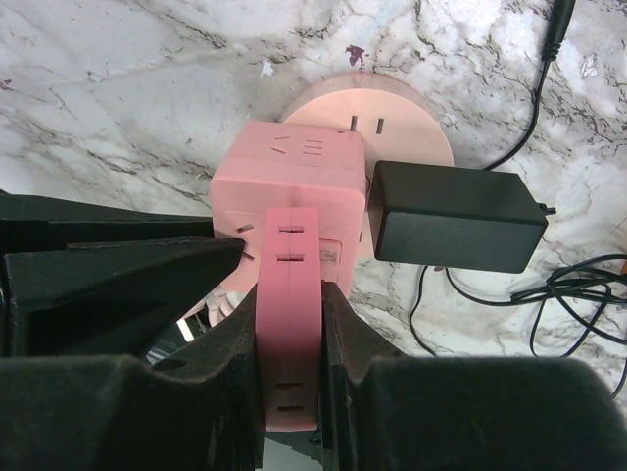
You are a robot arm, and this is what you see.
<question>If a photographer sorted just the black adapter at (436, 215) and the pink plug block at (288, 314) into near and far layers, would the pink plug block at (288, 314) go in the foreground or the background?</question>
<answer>the foreground</answer>
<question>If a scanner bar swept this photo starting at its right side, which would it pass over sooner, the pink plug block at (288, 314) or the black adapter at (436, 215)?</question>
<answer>the black adapter</answer>
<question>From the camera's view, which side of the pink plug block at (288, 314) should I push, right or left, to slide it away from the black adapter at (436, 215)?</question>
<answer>right</answer>
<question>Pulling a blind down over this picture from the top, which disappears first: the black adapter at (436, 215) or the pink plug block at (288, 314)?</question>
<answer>the black adapter</answer>
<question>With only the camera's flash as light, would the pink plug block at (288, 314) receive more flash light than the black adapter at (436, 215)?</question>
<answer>yes</answer>
